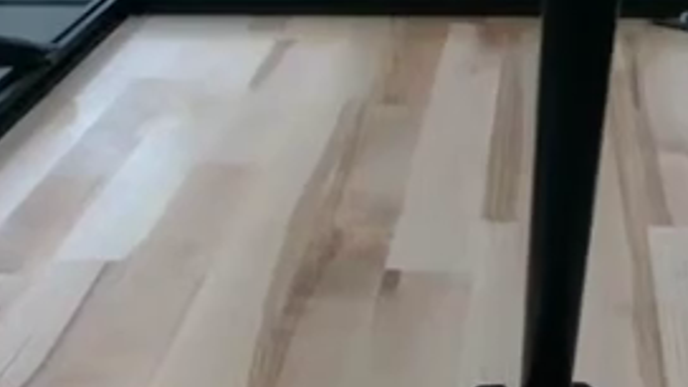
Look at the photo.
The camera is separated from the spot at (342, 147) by 0.51m.
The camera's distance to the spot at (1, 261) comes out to 0.45m.
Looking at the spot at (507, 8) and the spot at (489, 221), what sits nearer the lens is the spot at (489, 221).
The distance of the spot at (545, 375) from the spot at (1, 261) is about 0.42m.
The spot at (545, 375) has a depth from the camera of 0.08m.
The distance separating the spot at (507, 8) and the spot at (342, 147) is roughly 0.23m.
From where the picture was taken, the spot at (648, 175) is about 0.45m away.
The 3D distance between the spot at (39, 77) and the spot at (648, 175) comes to 0.42m.
